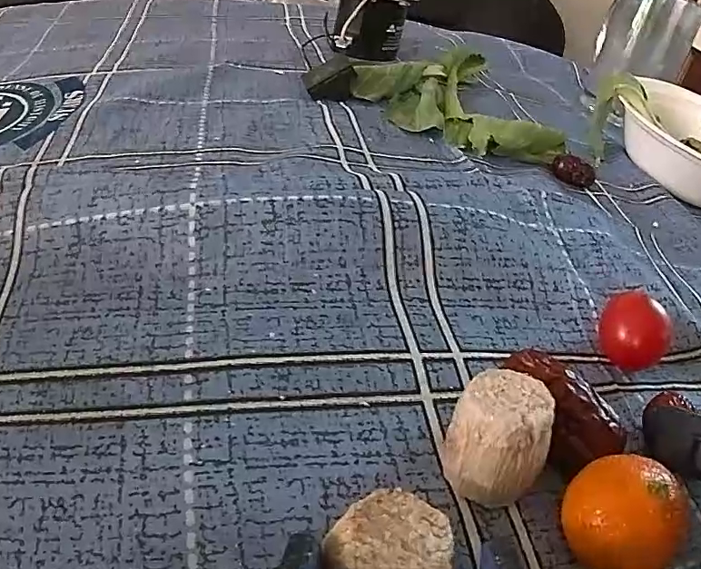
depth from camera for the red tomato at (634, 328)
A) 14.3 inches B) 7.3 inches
B)
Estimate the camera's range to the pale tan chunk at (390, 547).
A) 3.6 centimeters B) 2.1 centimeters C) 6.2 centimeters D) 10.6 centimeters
D)
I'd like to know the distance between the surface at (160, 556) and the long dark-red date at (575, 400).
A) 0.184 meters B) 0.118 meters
B)
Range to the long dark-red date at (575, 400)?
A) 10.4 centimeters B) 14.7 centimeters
B)
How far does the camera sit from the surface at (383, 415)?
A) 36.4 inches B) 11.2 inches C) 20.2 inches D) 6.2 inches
D)
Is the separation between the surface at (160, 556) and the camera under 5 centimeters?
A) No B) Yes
A)
